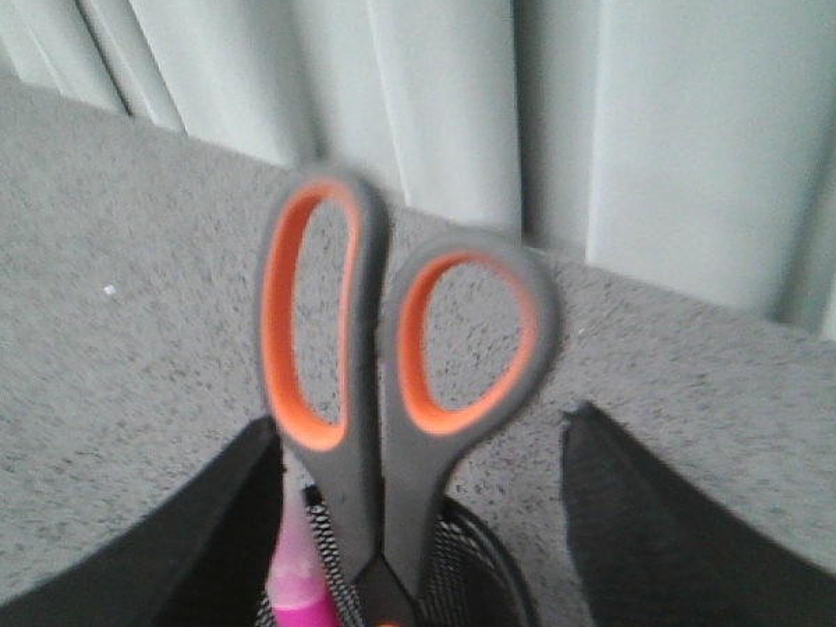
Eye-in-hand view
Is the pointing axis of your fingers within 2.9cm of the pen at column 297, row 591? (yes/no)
no

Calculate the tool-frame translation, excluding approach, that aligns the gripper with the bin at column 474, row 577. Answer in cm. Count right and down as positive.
[1.1, 5.9]

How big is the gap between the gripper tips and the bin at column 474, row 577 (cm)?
7.0

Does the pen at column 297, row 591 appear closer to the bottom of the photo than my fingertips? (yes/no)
yes

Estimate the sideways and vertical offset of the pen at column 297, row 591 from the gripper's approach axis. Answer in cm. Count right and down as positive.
[-3.2, 6.0]

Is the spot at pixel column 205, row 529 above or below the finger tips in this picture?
below

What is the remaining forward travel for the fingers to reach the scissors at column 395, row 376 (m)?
0.026

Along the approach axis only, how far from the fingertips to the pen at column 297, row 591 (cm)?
3.3

